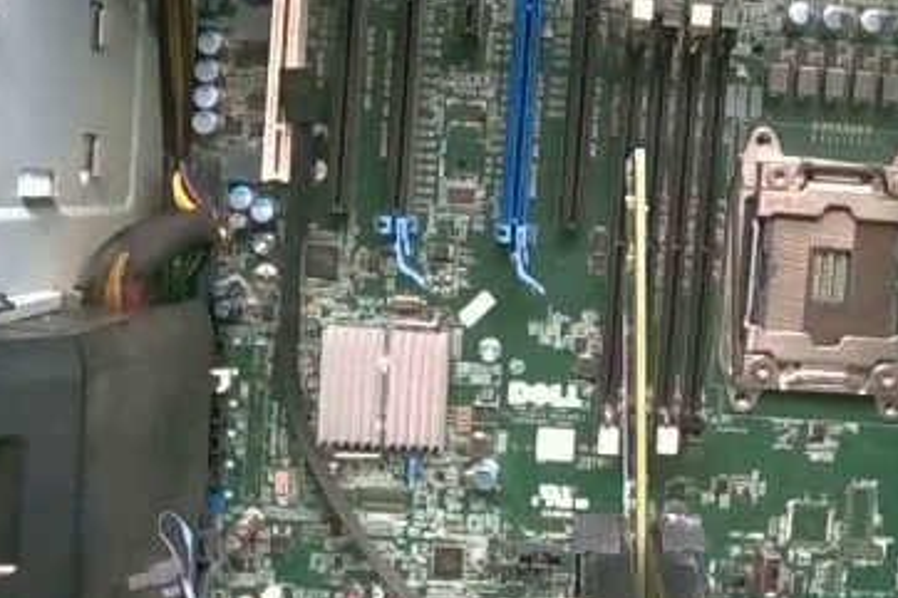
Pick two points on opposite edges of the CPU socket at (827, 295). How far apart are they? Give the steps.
Real size ≈ 8.3 cm
Edges: (822, 390), (836, 162)
Size in pixels = √((836 - 822)² + (390 - 162)²) = 228 px
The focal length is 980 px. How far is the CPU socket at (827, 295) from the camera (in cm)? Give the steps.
Depth = focal length × real size / size in pixels = 980 × 8.3 / 228 = 35.7 cm
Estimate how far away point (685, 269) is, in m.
0.35
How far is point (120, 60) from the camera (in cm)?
30.3
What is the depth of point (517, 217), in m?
0.34
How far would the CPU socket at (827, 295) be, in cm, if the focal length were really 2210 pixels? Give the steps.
Depth = focal length × real size / size in pixels = 2210 × 8.3 / 228 = 80.5 cm
